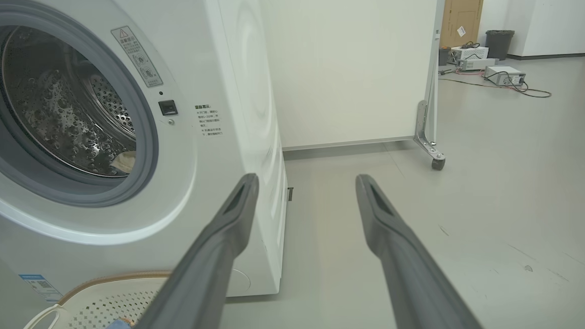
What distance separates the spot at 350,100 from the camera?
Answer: Around 89.9 cm
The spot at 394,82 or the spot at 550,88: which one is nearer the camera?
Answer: The spot at 394,82
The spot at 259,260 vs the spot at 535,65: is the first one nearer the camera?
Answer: Yep
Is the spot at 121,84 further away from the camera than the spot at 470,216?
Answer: Nope
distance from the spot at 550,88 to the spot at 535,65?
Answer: Around 82.6 cm
